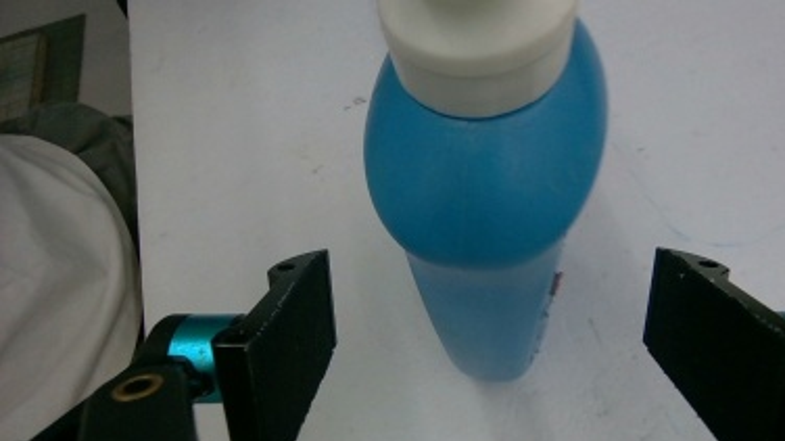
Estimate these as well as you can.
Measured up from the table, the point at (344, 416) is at 0.0cm.
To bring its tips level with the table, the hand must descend 13.0cm.
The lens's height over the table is 23.7cm.
